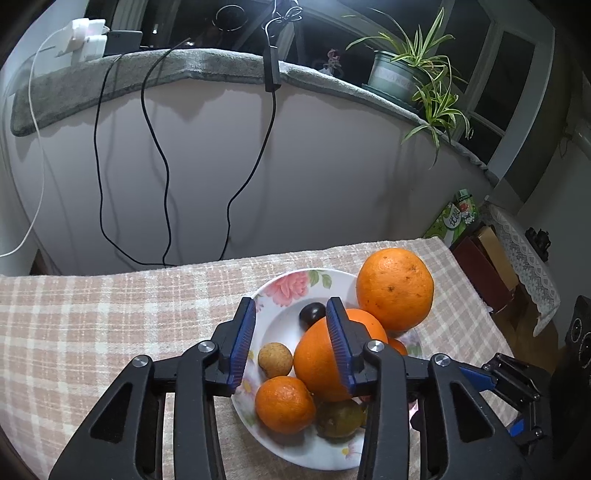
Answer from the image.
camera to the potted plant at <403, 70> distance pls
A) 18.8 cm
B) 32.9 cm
B
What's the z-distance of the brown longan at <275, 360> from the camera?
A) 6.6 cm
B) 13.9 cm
B
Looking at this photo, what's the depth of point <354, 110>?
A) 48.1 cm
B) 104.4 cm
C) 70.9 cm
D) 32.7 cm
D
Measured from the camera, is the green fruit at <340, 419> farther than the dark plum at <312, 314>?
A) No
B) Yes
A
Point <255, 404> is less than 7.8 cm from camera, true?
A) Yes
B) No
B
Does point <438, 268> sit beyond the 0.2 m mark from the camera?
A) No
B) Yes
B
